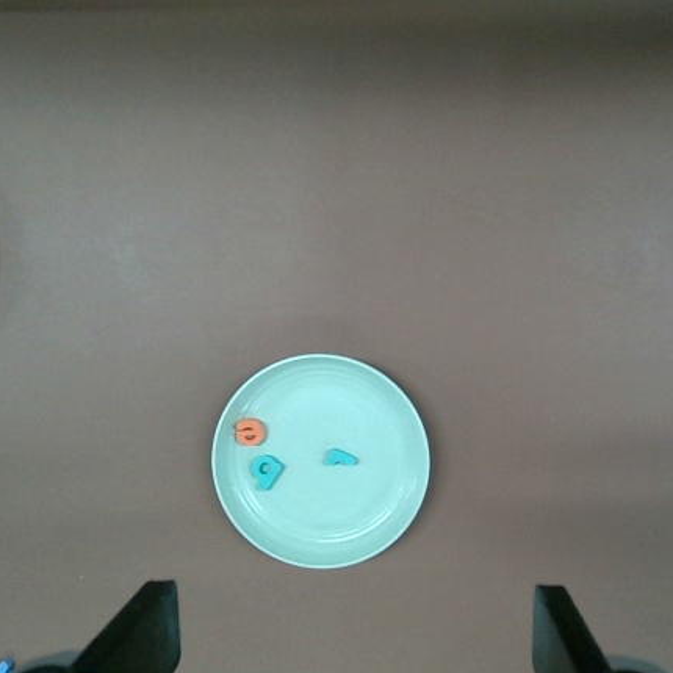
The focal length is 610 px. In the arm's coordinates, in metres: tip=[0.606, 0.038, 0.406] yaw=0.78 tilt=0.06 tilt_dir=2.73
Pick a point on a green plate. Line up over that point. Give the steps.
Green plate: pixel (367, 525)
Going straight down, the gripper lands at: (395, 416)
Error right in the picture: about -0.028 m
Error up in the picture: about -0.104 m
Picture right, in the arm's axes = (cos(yaw), sin(yaw)) = (cos(0.78), sin(0.78)) = (0.711, 0.703)
Picture up, in the arm's axes = (-sin(yaw), cos(yaw)) = (-0.703, 0.711)
Move = error right * picture right + error up * picture up = -0.028 * (0.711, 0.703) + (-0.104) * (-0.703, 0.711) = (0.053, -0.094) m
Target = tip + move = (0.606, 0.038) + (0.053, -0.094) = (0.659, -0.056) m
Length of the move = sqrt(0.053^2 + (-0.094)^2) = 0.108 m
Lined up before moving (within 0.02 m)? 0.108 >= 0.02, so no
